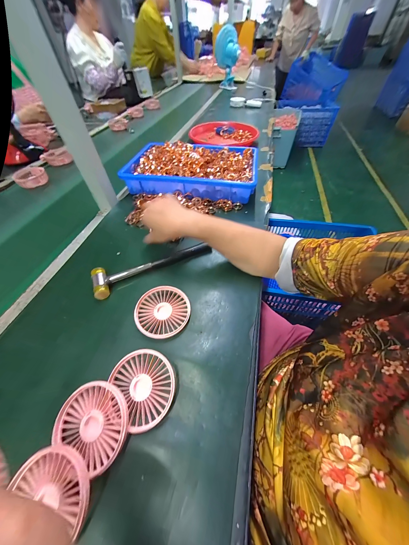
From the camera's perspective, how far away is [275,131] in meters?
1.804

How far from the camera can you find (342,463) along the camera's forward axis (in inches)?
6.40

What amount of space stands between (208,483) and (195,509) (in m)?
0.023

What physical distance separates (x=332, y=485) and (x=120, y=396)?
0.224 meters

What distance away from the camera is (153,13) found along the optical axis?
3.957 ft

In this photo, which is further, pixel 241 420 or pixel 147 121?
pixel 147 121

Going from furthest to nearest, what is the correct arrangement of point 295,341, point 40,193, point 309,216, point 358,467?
point 309,216
point 40,193
point 295,341
point 358,467

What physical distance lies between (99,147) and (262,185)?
0.901m

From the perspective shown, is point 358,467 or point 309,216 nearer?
point 358,467

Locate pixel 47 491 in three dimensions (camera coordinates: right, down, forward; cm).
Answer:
(-15.9, 22.2, 19.0)

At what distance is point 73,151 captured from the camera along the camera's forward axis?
401 millimetres

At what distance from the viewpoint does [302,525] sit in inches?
6.34

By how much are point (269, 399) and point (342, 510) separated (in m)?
0.143

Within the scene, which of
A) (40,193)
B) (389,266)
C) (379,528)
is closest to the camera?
(379,528)

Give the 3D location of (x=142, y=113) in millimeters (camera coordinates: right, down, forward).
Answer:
(-330, -851, 998)

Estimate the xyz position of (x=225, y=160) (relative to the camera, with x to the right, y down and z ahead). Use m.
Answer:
(0.064, -0.347, 0.580)

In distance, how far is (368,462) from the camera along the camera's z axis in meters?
0.154

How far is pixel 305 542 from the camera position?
15.4 centimetres

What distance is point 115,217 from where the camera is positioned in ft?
1.635

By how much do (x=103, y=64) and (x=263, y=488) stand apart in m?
1.961

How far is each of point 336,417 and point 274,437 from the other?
100mm

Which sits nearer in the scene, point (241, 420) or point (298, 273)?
point (241, 420)

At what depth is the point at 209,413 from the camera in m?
0.236
